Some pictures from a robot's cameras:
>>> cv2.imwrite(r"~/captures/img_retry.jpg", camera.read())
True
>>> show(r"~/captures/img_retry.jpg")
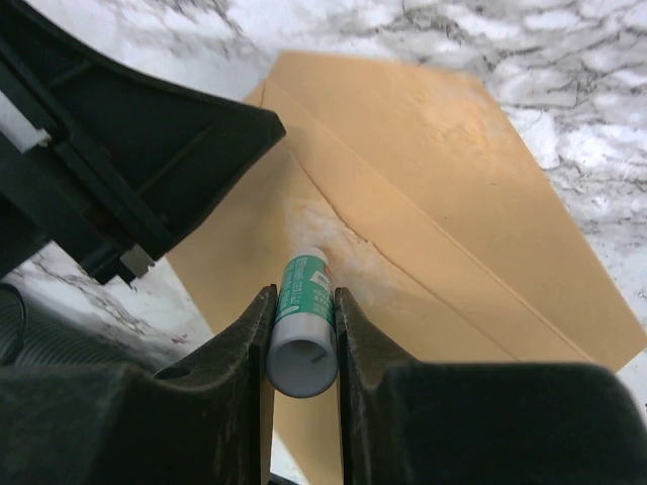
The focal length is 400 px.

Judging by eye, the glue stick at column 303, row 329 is 10.9 centimeters from the camera.
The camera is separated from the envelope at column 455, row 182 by 21.5 centimeters.
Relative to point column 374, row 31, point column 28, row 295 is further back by 9.5 centimeters.
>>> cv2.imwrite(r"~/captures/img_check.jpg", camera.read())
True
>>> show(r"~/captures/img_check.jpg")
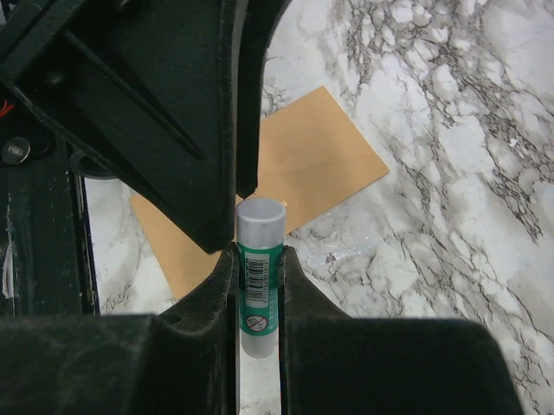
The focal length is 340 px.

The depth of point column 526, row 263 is 27.6 centimeters.
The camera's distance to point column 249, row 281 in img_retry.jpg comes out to 25.1 centimeters.
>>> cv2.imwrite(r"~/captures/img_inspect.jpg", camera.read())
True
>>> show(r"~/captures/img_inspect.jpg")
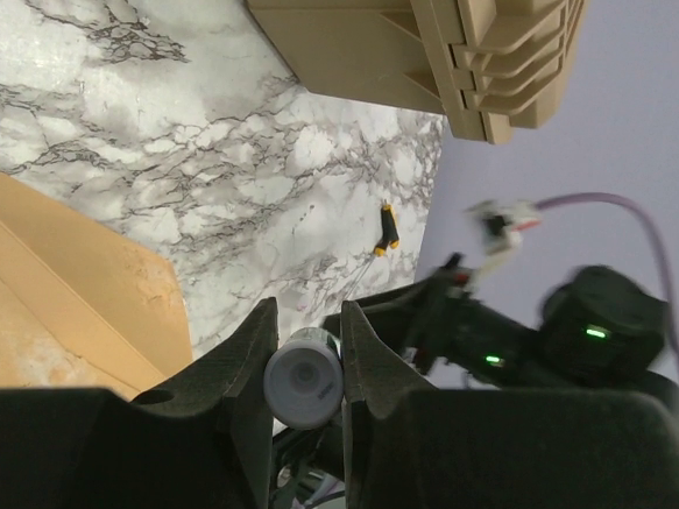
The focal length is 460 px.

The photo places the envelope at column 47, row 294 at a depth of 26.2 centimeters.
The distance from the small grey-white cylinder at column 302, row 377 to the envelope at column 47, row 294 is 22.4 centimeters.
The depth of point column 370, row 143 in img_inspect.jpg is 55.9 centimeters.
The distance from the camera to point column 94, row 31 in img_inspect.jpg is 25.0 centimeters.
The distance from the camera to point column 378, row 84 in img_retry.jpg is 21.9 centimeters.
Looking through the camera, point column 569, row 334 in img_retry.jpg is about 21.5 centimeters away.
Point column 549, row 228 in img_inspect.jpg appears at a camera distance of 73.9 centimeters.
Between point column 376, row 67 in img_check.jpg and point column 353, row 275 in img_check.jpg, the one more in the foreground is point column 353, row 275 in img_check.jpg.
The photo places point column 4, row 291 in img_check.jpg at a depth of 30.5 centimeters.
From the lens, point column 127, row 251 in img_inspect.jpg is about 28.1 centimeters away.
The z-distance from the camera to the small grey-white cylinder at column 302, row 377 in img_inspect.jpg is 10.8 centimeters.
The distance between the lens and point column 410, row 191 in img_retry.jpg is 22.2 centimeters.
